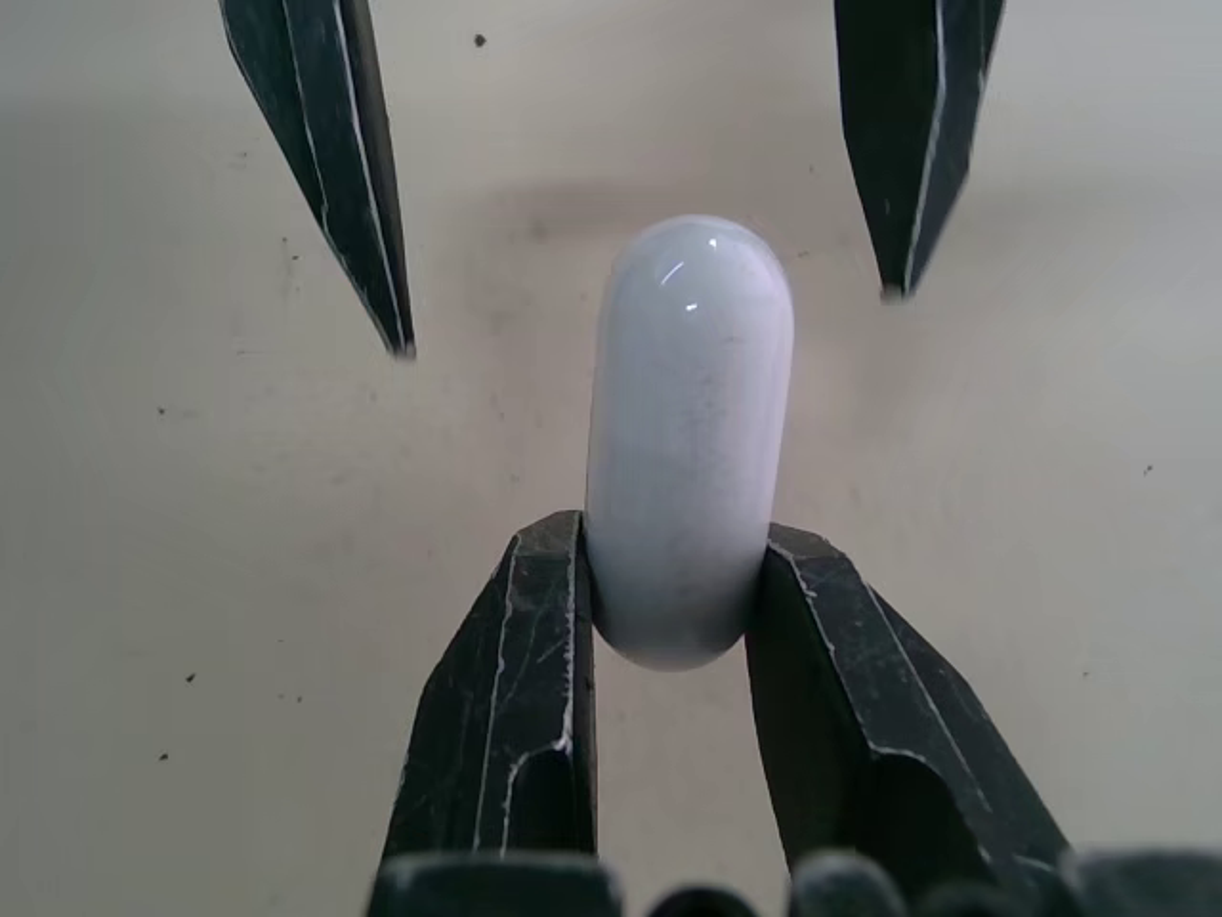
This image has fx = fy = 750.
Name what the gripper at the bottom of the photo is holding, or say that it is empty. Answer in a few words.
A glossy white pill-shaped object

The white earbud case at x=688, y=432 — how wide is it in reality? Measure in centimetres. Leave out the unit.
2.1

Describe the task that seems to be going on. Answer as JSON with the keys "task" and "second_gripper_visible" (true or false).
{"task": "handling a white rounded object between two grippers, possibly a handover", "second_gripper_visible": true}

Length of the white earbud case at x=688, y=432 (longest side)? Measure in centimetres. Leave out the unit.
5.0

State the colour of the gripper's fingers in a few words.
Black, with pale scuffed edges

